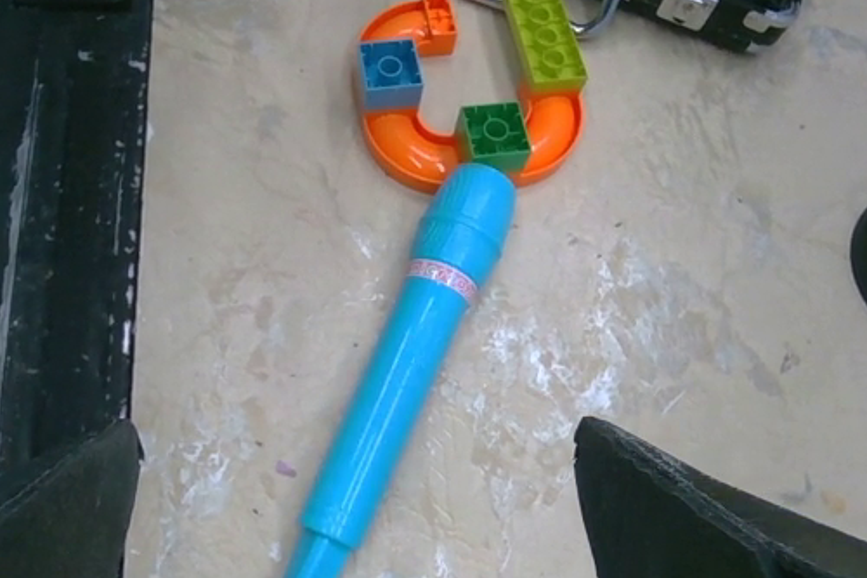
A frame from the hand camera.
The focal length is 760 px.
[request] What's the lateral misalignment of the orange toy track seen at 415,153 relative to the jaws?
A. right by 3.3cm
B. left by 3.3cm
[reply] A
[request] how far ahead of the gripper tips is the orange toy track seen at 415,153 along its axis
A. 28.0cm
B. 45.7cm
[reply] A
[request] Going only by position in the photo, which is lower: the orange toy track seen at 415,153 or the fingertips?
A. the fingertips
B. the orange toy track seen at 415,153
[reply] A
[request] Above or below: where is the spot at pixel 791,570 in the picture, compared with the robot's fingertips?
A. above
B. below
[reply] B
